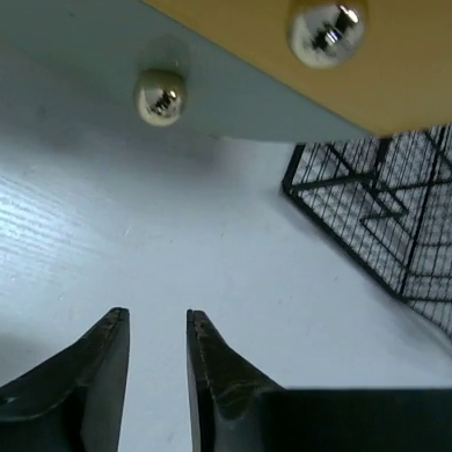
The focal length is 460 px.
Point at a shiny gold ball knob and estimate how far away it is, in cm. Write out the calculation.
Position in the image: (160, 89)
Edges: (161, 71), (161, 125)
Size in the image = 125 - 71 = 54 px
Physical size ≈ 2.1 cm
Distance from the camera = focal length × physical size / size in the image = 460 × 2.1 / 54 = 17.9 cm
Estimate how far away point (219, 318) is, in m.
0.290
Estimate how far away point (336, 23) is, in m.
0.122
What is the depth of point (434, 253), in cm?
46.3
